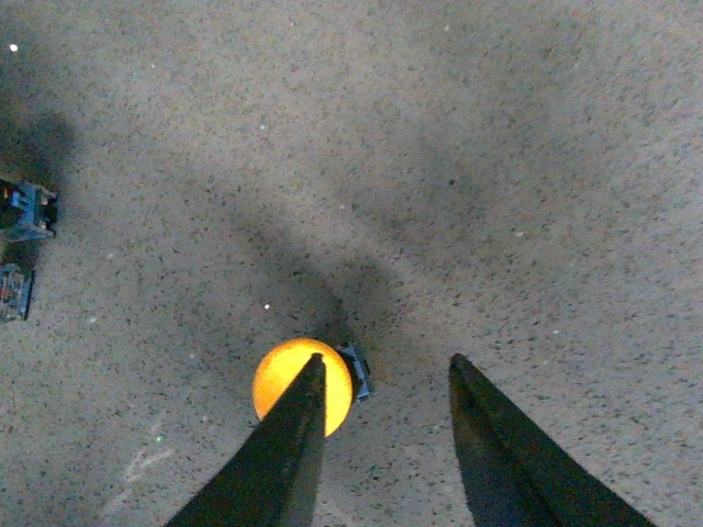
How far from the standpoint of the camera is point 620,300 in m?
0.213

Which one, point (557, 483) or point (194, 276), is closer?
point (557, 483)

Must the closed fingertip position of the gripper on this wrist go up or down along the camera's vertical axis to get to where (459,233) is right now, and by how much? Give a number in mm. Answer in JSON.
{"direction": "up", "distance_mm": 41}

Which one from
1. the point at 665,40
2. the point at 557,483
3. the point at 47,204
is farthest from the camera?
the point at 47,204

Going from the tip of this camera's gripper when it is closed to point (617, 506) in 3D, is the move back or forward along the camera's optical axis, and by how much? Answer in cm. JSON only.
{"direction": "back", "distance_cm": 4.1}

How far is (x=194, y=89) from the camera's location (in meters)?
0.282

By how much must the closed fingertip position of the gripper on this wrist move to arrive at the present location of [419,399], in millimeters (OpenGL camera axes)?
(26, -42, -117)

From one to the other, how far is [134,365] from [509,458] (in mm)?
246

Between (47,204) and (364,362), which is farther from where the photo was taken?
(47,204)

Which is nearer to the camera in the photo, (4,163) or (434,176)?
(434,176)

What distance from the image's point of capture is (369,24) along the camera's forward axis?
10.39 inches

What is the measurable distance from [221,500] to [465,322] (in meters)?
0.179

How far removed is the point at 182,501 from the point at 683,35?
1.222ft

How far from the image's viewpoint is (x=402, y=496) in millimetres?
210

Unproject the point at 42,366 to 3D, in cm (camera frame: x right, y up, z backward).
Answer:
(-19.3, -6.1, -27.0)

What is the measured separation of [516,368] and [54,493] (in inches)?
10.61

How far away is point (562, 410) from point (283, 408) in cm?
17.6

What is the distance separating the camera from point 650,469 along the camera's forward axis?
7.73 inches

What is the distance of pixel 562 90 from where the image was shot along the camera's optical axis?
238 mm

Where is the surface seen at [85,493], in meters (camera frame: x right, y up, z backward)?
(-0.153, -0.129, -0.249)

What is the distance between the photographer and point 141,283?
26.9 centimetres

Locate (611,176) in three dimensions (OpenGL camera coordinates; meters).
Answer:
(0.135, 0.048, -0.225)

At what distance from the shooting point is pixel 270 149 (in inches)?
10.15

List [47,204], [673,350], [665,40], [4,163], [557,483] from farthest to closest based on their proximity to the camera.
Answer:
[4,163], [47,204], [665,40], [673,350], [557,483]

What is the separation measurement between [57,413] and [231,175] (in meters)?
0.179

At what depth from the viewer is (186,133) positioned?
28.2 cm

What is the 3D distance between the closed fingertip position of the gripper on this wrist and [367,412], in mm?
130
